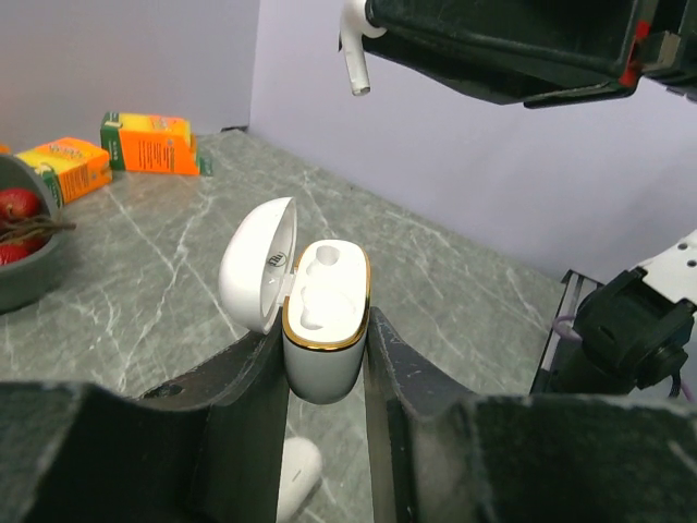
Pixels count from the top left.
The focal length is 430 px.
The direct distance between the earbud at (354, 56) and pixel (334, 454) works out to 31.6 cm.
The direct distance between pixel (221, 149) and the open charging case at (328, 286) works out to 75.0 cm.
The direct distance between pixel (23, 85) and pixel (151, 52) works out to 19.8 cm.
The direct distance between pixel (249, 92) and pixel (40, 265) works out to 63.7 cm.
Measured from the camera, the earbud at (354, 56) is 13.1 cm away.
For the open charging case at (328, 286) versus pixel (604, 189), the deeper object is pixel (604, 189).
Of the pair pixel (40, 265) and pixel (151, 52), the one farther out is pixel (151, 52).
